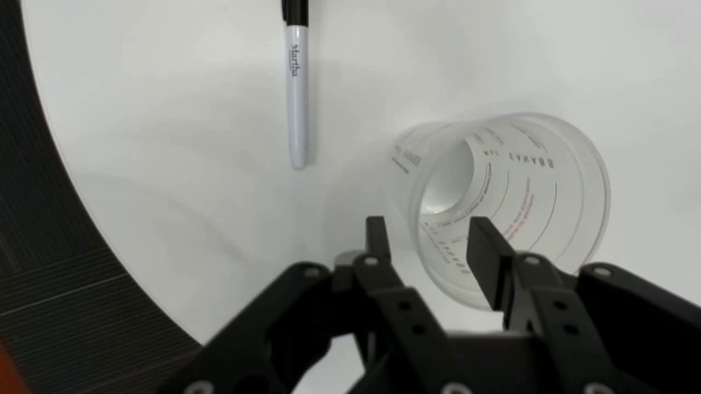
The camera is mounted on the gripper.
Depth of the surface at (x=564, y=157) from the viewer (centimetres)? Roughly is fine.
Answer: 20
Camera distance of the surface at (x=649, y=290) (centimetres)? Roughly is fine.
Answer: 11
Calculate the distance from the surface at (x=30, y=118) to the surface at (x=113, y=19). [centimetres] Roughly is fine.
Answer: 86
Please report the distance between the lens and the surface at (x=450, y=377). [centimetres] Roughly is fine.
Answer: 7
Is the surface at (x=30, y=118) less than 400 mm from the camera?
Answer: no
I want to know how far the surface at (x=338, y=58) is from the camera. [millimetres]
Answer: 260
